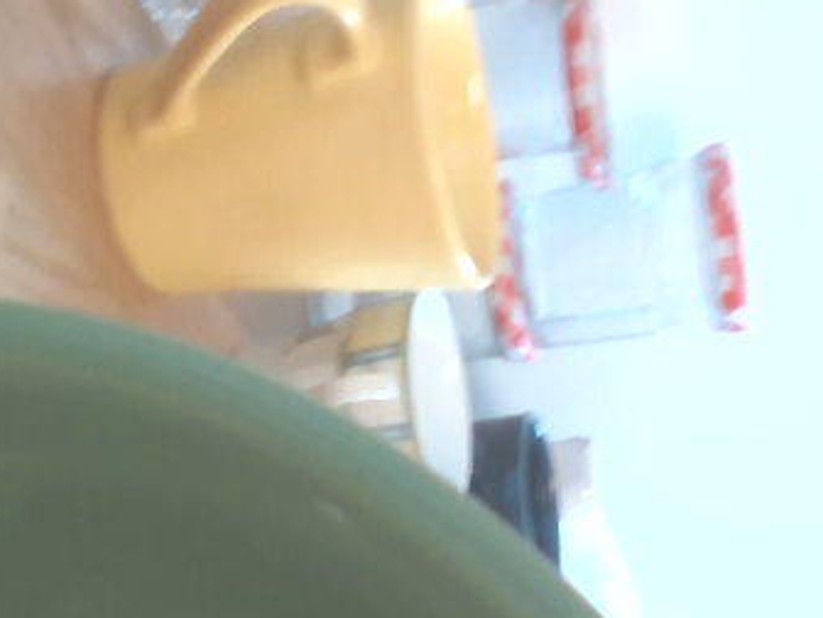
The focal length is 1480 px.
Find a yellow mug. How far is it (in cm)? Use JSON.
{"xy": [309, 150], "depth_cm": 43.1}
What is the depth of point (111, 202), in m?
0.46
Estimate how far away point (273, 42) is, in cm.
43.2
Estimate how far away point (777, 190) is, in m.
0.74
